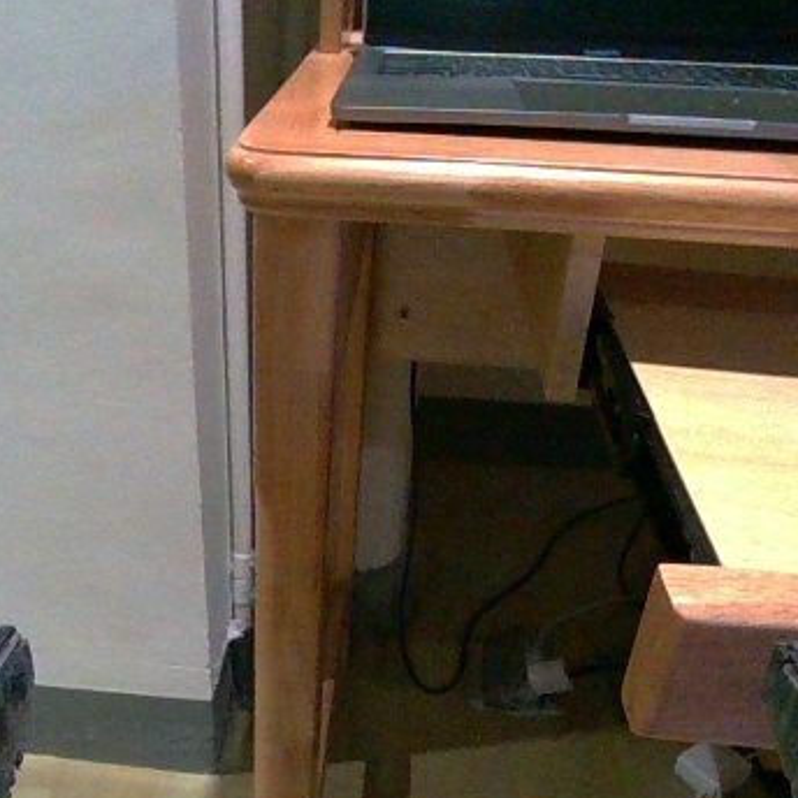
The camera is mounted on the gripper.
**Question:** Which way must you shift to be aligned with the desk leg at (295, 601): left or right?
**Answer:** left

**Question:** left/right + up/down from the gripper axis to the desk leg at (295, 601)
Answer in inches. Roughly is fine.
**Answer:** 1 in left, then 9 in down

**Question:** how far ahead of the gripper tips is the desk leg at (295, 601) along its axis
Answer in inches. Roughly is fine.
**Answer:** ~12 in

